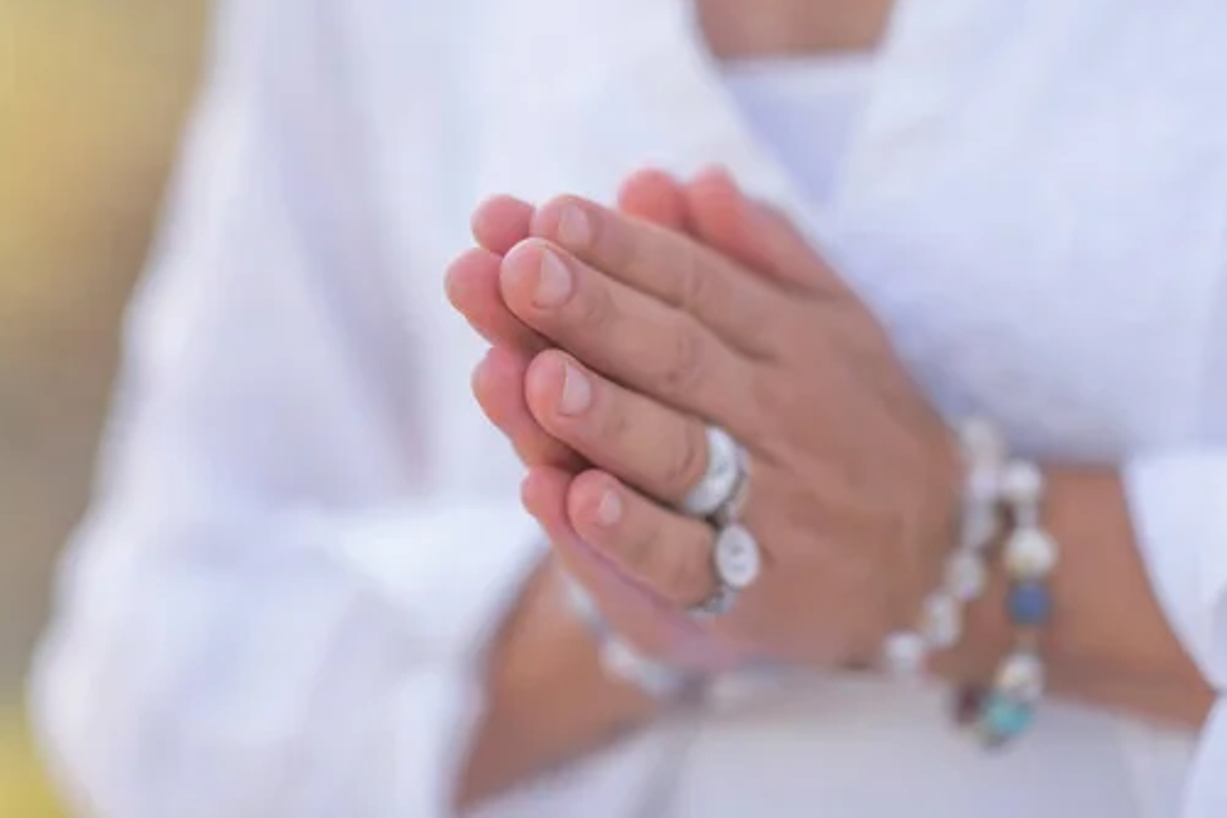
Measure longest side of the beaded bracelet at [1022, 613].

around 6.3 cm

